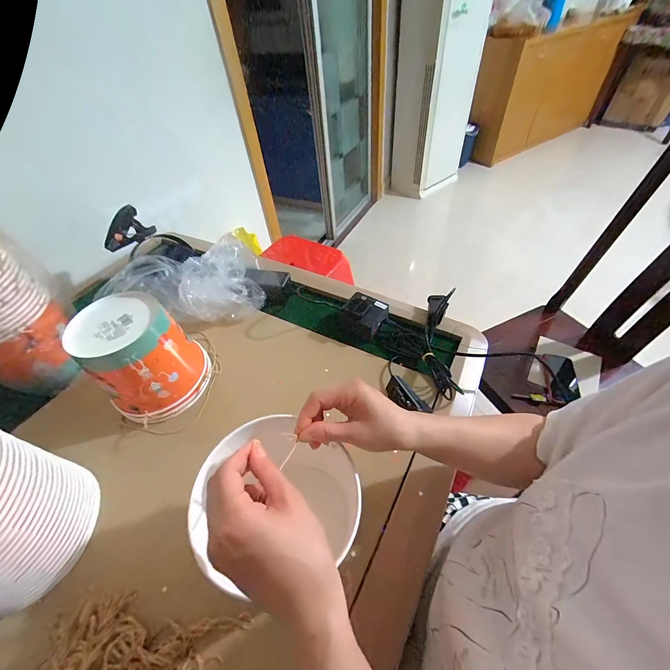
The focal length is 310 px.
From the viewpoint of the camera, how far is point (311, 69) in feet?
5.401

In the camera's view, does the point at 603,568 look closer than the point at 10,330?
Yes

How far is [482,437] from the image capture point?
0.334m

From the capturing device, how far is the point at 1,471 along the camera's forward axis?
0.332 m

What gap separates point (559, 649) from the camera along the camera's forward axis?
0.187m

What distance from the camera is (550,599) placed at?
0.212m

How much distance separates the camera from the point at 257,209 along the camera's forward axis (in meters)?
1.387

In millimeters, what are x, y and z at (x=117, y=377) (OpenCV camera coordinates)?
(-302, 59, 430)

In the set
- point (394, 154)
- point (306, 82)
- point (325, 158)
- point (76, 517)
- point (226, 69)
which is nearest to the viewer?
point (76, 517)

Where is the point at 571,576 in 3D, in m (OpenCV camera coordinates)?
(0.162, 0.166, 0.212)

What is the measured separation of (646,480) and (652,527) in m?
0.031

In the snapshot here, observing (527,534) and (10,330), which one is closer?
(527,534)

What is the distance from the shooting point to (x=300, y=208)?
2.484 metres

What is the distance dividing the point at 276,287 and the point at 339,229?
6.211 feet

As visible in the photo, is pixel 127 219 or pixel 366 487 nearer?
pixel 366 487

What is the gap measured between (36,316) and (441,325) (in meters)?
0.701

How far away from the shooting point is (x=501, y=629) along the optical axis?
23.9 cm

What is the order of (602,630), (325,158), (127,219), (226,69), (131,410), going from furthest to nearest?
(325,158), (226,69), (127,219), (131,410), (602,630)

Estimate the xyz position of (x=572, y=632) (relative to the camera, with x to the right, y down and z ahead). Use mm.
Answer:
(143, 179, 186)

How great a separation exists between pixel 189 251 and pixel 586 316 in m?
2.253

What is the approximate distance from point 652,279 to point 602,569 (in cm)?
95.9

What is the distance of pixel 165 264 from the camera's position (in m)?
0.674

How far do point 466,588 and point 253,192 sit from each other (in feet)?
4.650
